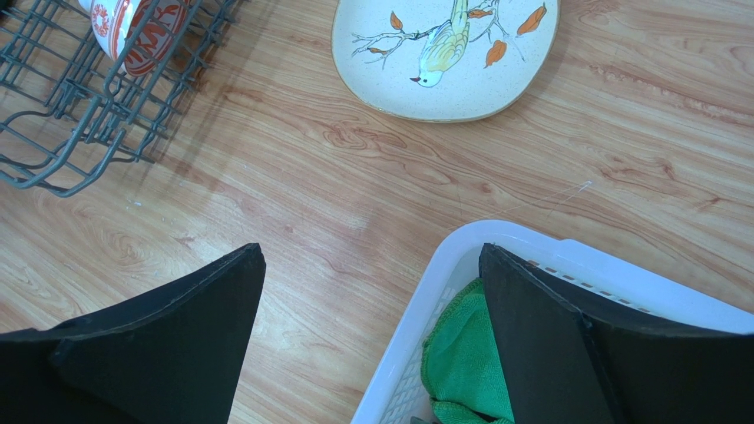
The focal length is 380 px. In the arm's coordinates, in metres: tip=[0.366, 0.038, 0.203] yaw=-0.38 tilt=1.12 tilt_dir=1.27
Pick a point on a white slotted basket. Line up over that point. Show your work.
White slotted basket: at (396, 398)
Where the gripper would land: (409, 278)
Error right in the image ≈ -0.003 m
Error up in the image ≈ -0.076 m
Image right, in the arm's axes = (cos(yaw), sin(yaw)) = (cos(-0.38), sin(-0.38)) = (0.929, -0.371)
Image up, in the arm's axes = (-sin(yaw), cos(yaw)) = (0.371, 0.929)
Move = error right * image right + error up * image up = -0.003 * (0.929, -0.371) + (-0.076) * (0.371, 0.929) = (-0.031, -0.069) m
Goal = tip + move = (0.366, 0.038) + (-0.031, -0.069) = (0.335, -0.031) m
Length of the move = sqrt((-0.031)^2 + (-0.069)^2) = 0.076 m
Lined up before moving (within 0.02 m)? 0.076 >= 0.02, so no
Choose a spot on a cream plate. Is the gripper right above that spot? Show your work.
Cream plate: at (438, 59)
Where the gripper would land: (409, 278)
Error right in the image ≈ 0.034 m
Error up in the image ≈ 0.196 m
Image right, in the arm's axes = (cos(yaw), sin(yaw)) = (cos(-0.38), sin(-0.38)) = (0.929, -0.371)
Image up, in the arm's axes = (-sin(yaw), cos(yaw)) = (0.371, 0.929)
Move = error right * image right + error up * image up = 0.034 * (0.929, -0.371) + 0.196 * (0.371, 0.929) = (0.104, 0.169) m
Goal = tip + move = (0.366, 0.038) + (0.104, 0.169) = (0.470, 0.207) m
Length of the move = sqrt(0.104^2 + 0.169^2) = 0.198 m
Lined up (within 0.02 m)? 0.198 >= 0.02, so no
